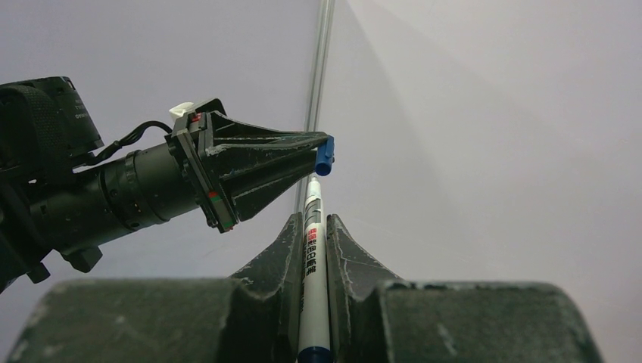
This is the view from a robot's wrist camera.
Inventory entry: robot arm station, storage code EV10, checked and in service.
[request] What's the distance from my viewpoint to the surface at (352, 66) (mm)?
[reply] ~900mm.
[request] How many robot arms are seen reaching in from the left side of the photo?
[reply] One
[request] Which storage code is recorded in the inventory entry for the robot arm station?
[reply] The recorded storage code is EV10.
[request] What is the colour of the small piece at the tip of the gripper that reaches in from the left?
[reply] Blue
[request] Depth estimate for the surface at (599, 63), please. [mm]
[reply] ~588mm.
[request] Which of the two, the surface at (597, 215) or the surface at (158, 337), is further from the camera?
[reply] The surface at (597, 215).
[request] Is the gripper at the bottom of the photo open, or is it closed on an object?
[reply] Closed on an object
[request] What depth does the camera see the white marker at (312, 258) at (mm)?
[reply] ~119mm.
